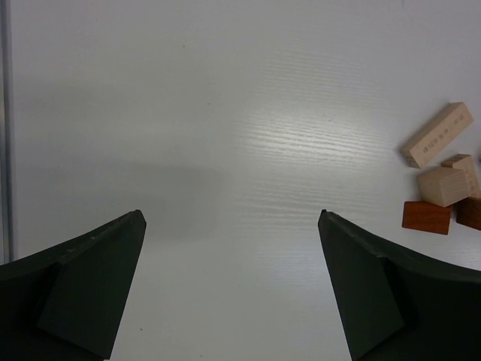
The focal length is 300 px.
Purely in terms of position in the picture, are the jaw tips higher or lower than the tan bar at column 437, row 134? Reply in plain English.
In the picture, the jaw tips appear lower than the tan bar at column 437, row 134.

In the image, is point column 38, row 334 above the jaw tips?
No.

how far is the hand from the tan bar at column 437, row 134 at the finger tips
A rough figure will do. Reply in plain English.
Distance from the fingertips to the tan bar at column 437, row 134: 26 centimetres.

